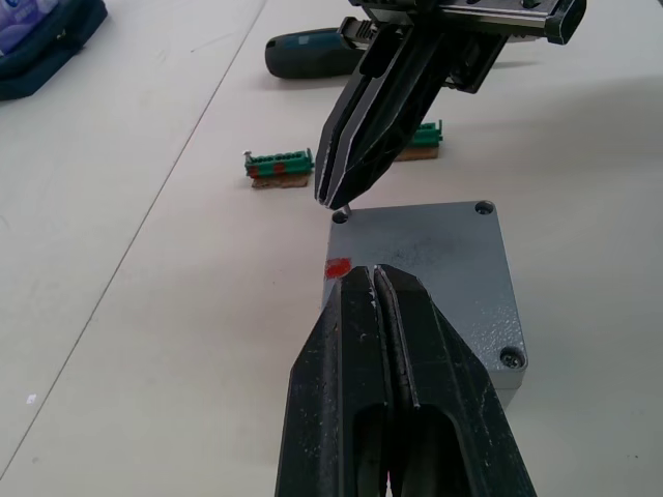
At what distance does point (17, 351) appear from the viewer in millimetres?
237

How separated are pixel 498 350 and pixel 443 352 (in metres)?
0.083

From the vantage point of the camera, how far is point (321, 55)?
0.313 metres

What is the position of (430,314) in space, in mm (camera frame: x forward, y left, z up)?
(71, -17, -12)

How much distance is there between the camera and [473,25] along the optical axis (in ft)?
0.459

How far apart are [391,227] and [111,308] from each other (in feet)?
0.580

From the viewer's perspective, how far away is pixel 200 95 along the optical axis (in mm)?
360

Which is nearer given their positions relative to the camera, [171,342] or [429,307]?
[429,307]

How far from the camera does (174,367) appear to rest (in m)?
0.203

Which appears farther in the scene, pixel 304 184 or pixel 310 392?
pixel 304 184

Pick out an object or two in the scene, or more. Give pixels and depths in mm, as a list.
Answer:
- tiny screw (342, 214): 187 mm
- electric screwdriver (312, 55): 315 mm

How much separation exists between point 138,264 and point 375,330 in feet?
0.742

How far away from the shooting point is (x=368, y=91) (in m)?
0.158

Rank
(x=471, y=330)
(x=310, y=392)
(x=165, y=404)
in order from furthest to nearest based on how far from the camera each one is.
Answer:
1. (x=165, y=404)
2. (x=471, y=330)
3. (x=310, y=392)

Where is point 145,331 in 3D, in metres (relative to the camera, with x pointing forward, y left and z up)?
(0.221, 0.102, -0.046)

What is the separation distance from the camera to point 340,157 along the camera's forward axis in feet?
0.542

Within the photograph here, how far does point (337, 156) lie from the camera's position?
16.8 cm

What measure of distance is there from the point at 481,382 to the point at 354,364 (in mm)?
19
